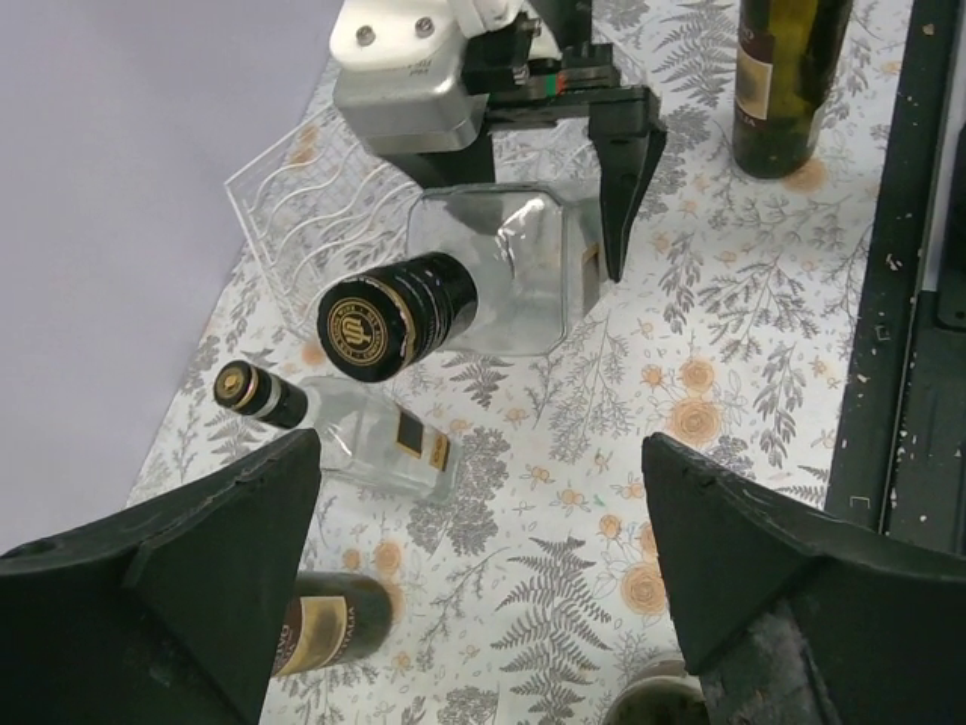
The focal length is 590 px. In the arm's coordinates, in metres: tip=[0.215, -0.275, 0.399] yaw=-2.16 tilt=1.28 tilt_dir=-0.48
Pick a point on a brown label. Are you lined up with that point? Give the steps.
Brown label: pixel (756, 46)
Spot straight below the gripper: (634, 561)
Error right in the picture ≈ 0.137 m
Error up in the picture ≈ 0.350 m
Picture right, in the arm's axes = (cos(yaw), sin(yaw)) = (cos(-2.16), sin(-2.16)) = (-0.556, -0.831)
Picture up, in the arm's axes = (-sin(yaw), cos(yaw)) = (0.831, -0.556)
Move = error right × picture right + error up × picture up = 0.137 × (-0.556, -0.831) + 0.350 × (0.831, -0.556) = (0.215, -0.308) m
Target = tip + move = (0.215, -0.275) + (0.215, -0.308) = (0.430, -0.583) m
Distance to move = √(0.215² + (-0.308)²) = 0.376 m
Lined up (within 0.02 m)? 0.376 ≥ 0.02, so no
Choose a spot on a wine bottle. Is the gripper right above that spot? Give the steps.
Wine bottle: pixel (340, 612)
Spot straight below the gripper: (634, 561)
Error right in the picture ≈ -0.217 m
Error up in the picture ≈ -0.043 m
Picture right, in the arm's axes = (cos(yaw), sin(yaw)) = (cos(-2.16), sin(-2.16)) = (-0.556, -0.831)
Picture up, in the arm's axes = (-sin(yaw), cos(yaw)) = (0.831, -0.556)
Move = error right × picture right + error up × picture up = -0.217 × (-0.556, -0.831) + (-0.043) × (0.831, -0.556) = (0.085, 0.204) m
Target = tip + move = (0.215, -0.275) + (0.085, 0.204) = (0.300, -0.071) m
Distance to move = √(0.085² + 0.204²) = 0.221 m
Lined up (within 0.02 m)? 0.221 ≥ 0.02, so no
